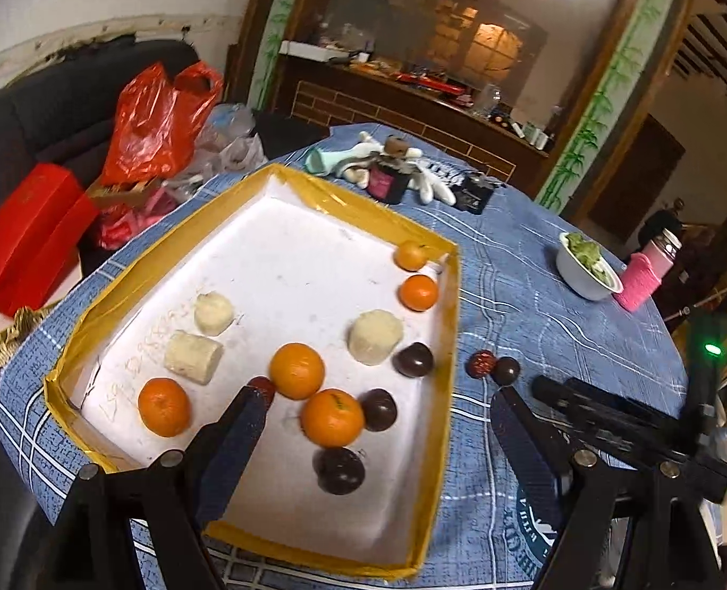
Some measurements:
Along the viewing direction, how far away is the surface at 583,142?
Somewhere near 109.4 centimeters.
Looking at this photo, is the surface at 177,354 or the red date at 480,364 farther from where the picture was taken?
I'd go with the red date at 480,364.
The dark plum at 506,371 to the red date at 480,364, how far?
roughly 2.7 centimeters
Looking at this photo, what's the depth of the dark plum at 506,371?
Maybe 26.8 centimeters.
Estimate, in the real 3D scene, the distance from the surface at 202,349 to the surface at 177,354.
It comes to 1.6 centimeters.
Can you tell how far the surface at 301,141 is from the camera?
The surface at 301,141 sits about 106.6 centimeters away.
